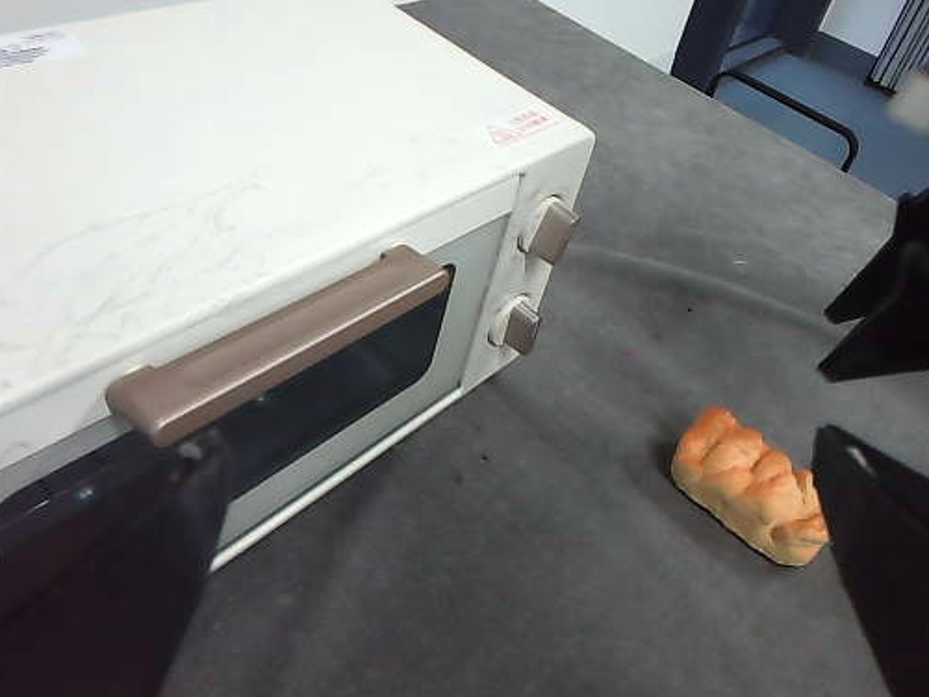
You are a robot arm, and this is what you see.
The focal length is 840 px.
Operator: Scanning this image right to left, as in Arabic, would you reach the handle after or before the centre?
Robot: after
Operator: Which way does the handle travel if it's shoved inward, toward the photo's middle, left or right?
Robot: right
